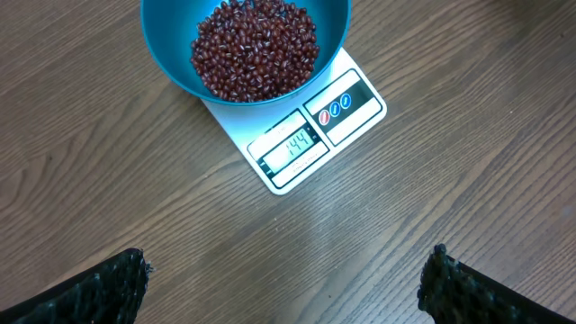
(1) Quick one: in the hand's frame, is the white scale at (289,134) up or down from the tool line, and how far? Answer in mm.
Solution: In the end effector's frame, the vertical correction needed to align with the white scale at (289,134) is 34 millimeters down.
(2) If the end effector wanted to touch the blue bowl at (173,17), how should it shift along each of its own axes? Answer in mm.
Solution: In the end effector's own frame, reaching the blue bowl at (173,17) takes a move of 105 millimeters to the left, 75 millimeters up and 224 millimeters forward.
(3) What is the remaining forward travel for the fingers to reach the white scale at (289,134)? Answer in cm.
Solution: In the gripper's forward direction, the gap from the tips to the white scale at (289,134) measures 21.3 centimeters.
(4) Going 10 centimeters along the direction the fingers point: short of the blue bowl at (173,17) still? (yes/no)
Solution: Yes
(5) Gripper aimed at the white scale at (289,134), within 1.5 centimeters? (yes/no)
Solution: No
